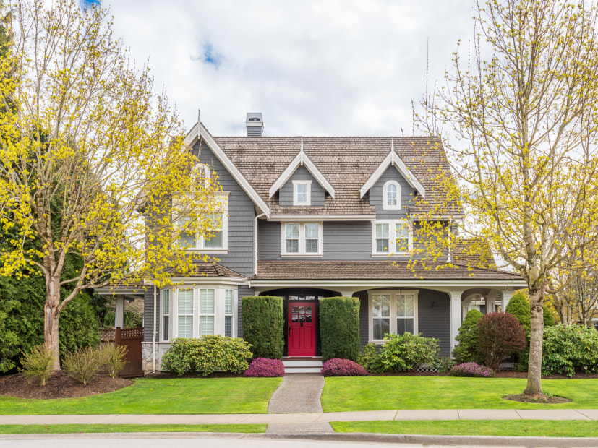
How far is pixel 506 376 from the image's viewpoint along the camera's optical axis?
17524mm

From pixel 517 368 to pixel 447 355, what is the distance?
3179mm

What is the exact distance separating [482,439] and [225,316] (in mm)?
11929

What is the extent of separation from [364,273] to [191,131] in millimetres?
8411

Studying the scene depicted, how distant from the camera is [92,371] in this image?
49.9ft

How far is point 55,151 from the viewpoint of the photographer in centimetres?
1535

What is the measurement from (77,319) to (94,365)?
2934 millimetres

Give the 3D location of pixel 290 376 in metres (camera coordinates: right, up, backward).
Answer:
(-0.30, -5.19, -18.56)

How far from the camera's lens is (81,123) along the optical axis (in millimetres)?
16288

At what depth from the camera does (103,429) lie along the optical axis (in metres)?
10.2

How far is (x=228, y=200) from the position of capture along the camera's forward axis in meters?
20.5

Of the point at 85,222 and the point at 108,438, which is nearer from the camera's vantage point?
the point at 108,438

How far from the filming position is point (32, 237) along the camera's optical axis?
14993 mm

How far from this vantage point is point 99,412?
12007mm

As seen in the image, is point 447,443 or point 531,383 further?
point 531,383

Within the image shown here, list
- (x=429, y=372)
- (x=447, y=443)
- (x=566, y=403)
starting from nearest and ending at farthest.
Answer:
1. (x=447, y=443)
2. (x=566, y=403)
3. (x=429, y=372)

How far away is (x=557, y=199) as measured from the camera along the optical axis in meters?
12.3

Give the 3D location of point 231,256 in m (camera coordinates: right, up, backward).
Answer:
(-2.53, -1.24, -20.48)

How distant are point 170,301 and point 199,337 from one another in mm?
1652

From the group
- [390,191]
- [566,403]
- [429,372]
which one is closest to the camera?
[566,403]

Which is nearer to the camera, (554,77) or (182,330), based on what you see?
(554,77)

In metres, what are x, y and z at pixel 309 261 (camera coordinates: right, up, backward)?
(0.41, -1.54, -22.08)

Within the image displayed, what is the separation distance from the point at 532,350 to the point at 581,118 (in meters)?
5.41
